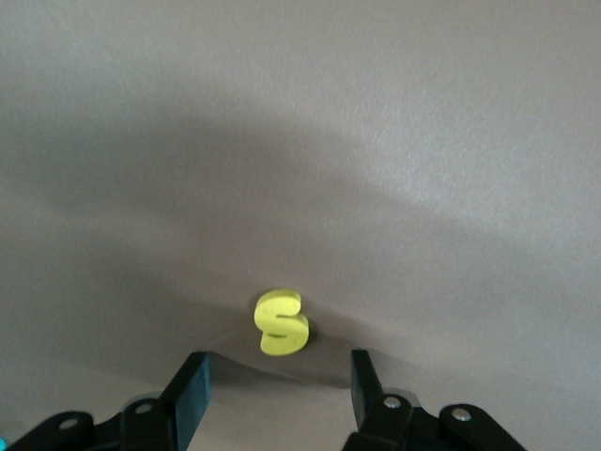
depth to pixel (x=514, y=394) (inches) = 6
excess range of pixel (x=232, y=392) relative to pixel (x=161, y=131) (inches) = 1
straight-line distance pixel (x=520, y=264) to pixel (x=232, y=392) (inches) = 5
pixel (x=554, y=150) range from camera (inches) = 5
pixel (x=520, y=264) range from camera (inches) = 6
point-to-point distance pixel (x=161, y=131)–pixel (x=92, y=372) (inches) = 4
